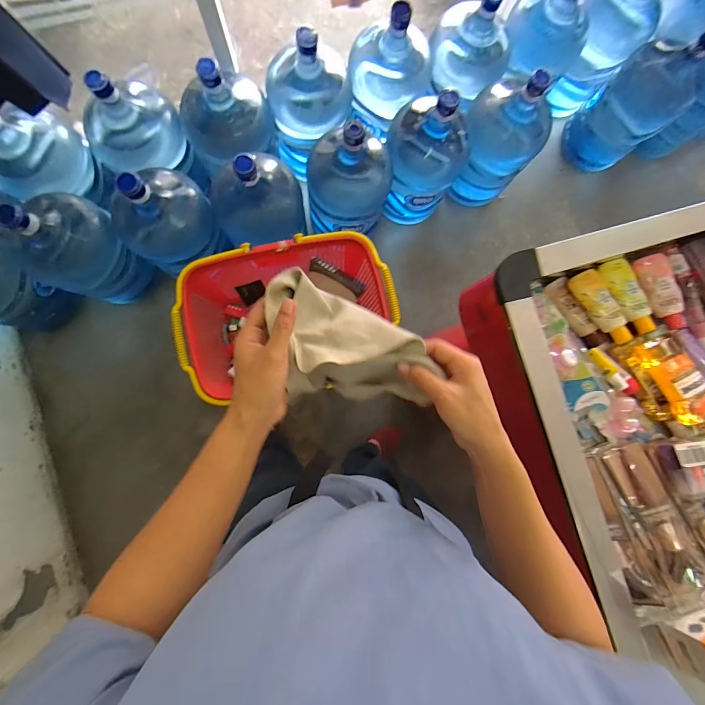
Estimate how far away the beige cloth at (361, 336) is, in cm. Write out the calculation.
Edges: (264, 308), (429, 404)
Actual size ≈ 21.4 cm
Size in the image = √((429 - 264)² + (404 - 308)²) = 191 px
Focal length ≈ 360 px
Distance from the camera = focal length · actual size / size in the image = 360 · 21.4 / 191 = 40.3 cm
